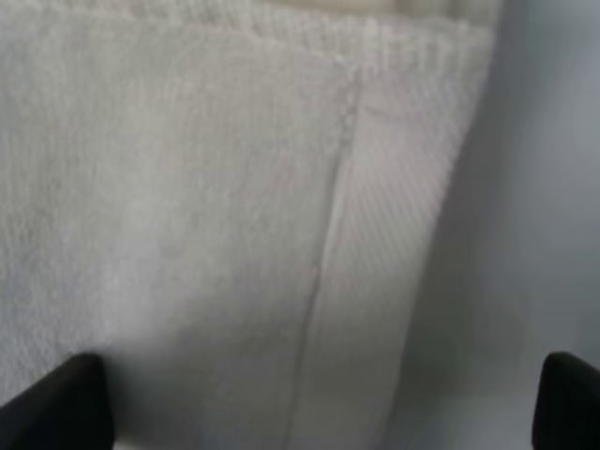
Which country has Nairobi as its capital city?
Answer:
Nairobi is the capital of Kenya.
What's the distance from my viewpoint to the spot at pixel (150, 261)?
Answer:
106 millimetres
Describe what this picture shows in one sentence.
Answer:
A blurry close-up shows a pale piece of fabric with a stitched edge and a seam, lying on a grey surface between two dark gripper fingertips.
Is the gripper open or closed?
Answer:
The gripper is open.
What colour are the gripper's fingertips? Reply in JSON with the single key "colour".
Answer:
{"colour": "black"}
